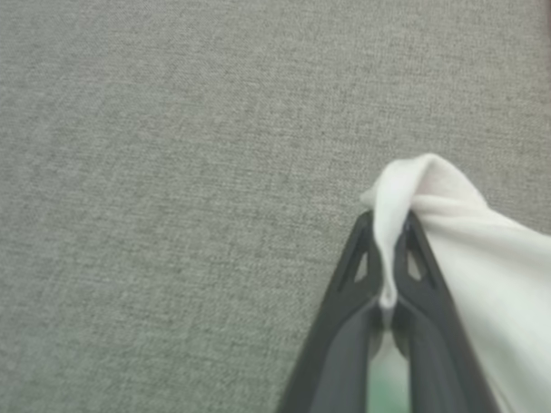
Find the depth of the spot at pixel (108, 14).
21.1 cm
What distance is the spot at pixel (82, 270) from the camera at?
13.5 cm
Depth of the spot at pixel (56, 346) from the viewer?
12.4 cm
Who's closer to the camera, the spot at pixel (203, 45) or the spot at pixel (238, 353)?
The spot at pixel (238, 353)
